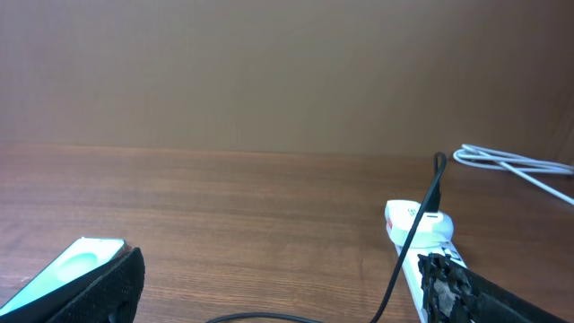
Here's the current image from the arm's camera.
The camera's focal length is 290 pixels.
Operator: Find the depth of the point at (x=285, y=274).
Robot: about 32.9 cm
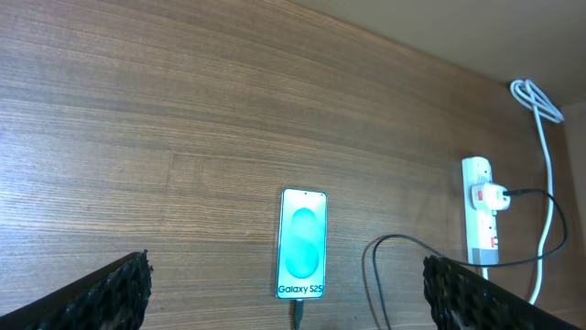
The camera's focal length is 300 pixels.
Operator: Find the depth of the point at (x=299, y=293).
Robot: about 39.1 cm
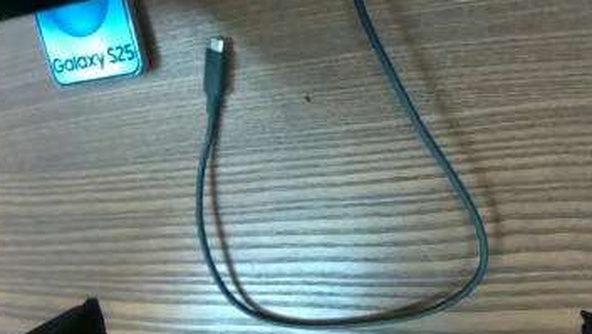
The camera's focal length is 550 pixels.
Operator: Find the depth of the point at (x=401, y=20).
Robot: about 24.1 cm
